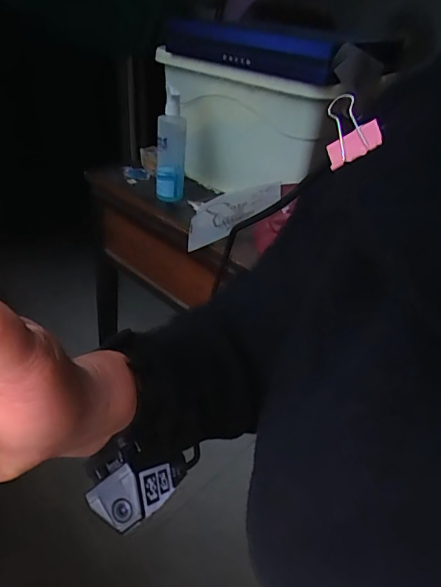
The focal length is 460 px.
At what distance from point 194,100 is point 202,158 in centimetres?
13.3

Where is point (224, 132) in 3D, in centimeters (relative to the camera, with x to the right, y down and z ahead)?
(0.9, -38.2, 109.1)

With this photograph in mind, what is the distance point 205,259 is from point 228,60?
1.354 feet

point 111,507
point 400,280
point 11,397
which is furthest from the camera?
point 400,280

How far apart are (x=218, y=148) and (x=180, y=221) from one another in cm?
22.3

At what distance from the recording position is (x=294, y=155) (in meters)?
0.973

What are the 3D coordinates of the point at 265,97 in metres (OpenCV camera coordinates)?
(0.089, -0.388, 0.913)

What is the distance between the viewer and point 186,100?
3.598ft

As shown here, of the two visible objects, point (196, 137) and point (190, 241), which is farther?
point (196, 137)

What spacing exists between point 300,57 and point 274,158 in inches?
7.67

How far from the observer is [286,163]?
0.979 m

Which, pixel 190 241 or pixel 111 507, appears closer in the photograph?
pixel 111 507

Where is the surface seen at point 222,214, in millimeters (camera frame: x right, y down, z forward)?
(3, -166, 970)

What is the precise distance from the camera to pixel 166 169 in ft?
3.392

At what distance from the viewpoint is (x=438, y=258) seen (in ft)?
1.068

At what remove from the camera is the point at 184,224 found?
1.024 m

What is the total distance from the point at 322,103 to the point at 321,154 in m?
0.101

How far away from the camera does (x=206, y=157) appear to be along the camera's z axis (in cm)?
113.2

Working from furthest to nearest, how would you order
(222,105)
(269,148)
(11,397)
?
1. (222,105)
2. (269,148)
3. (11,397)

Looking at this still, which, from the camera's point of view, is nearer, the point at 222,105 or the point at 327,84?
the point at 327,84

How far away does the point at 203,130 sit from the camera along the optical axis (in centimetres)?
110.5

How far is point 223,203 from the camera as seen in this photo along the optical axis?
1.000 metres

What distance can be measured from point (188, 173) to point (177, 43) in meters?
0.293
